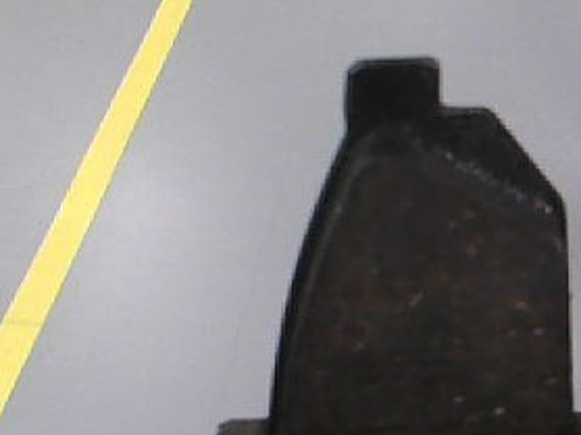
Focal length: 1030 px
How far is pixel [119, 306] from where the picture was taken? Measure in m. 1.43 m.
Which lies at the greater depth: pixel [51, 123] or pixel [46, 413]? Pixel [51, 123].
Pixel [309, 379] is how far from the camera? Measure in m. 0.13 m.
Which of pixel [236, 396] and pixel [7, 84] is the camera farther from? Pixel [7, 84].
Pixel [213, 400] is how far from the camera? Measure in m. 1.31 m.
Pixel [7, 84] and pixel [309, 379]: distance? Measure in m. 1.74 m.
